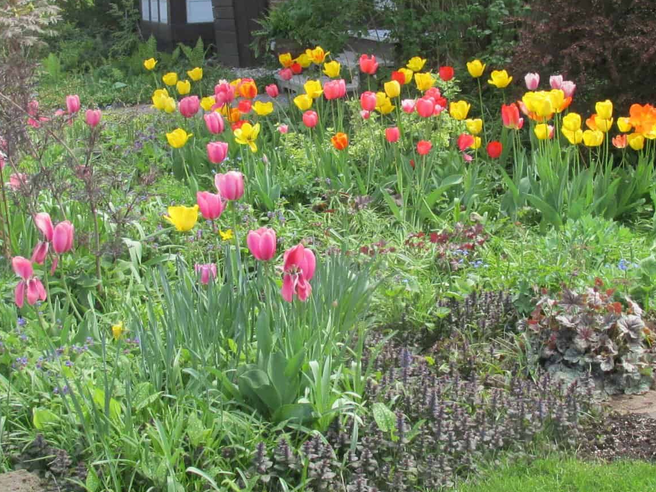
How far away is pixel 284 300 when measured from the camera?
3472 millimetres

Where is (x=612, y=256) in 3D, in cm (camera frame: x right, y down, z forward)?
(122, 4, 480)

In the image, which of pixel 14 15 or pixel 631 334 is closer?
pixel 631 334

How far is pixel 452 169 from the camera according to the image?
6092 millimetres

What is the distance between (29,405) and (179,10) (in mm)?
14891

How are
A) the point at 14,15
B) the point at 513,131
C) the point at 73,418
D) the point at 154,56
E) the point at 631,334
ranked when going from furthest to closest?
1. the point at 14,15
2. the point at 154,56
3. the point at 513,131
4. the point at 631,334
5. the point at 73,418

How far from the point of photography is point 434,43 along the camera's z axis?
8903 millimetres

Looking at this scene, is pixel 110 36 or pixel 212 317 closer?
pixel 212 317

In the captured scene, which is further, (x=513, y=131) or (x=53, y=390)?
(x=513, y=131)

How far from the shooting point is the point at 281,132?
6.19 meters

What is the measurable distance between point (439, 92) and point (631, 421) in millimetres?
3222

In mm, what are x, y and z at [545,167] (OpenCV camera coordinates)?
(1045, -380, 5382)

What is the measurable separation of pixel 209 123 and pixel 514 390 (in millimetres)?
1949

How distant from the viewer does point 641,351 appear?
4.10 metres

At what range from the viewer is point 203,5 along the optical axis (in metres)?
18.1

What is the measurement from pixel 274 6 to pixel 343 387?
33.1 feet

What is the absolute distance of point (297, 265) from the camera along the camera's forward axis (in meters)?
3.15

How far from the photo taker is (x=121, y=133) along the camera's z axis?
25.6 feet

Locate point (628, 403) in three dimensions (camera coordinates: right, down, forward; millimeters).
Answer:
(1046, 547, 3926)

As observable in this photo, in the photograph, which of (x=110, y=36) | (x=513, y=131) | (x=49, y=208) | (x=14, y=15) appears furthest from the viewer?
(x=110, y=36)

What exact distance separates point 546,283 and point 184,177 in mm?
2891

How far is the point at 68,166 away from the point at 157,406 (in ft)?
7.18

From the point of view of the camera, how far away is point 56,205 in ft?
16.2
